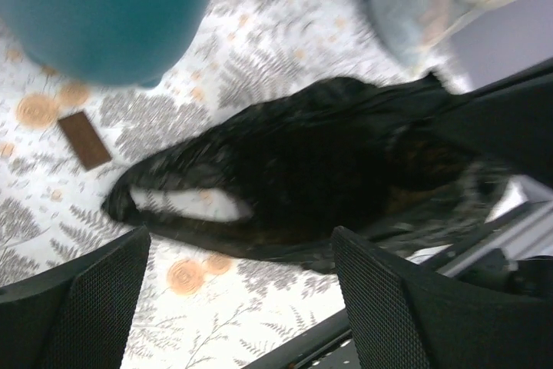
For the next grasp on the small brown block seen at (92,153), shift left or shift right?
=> Left, I think.
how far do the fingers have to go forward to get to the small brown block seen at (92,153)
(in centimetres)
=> 16.8 centimetres more.
